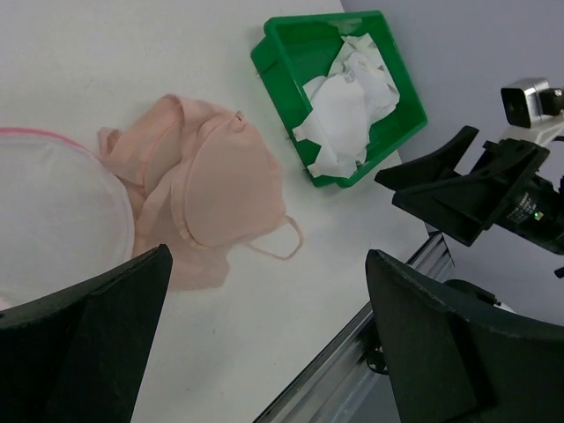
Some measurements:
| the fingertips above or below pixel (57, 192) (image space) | Below. |
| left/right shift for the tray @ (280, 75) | Right: 0.1 centimeters. |
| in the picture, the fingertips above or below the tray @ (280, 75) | Below. |
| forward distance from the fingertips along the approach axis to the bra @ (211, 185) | 14.5 centimeters. |
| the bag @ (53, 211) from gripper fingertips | 23.7 centimeters. |
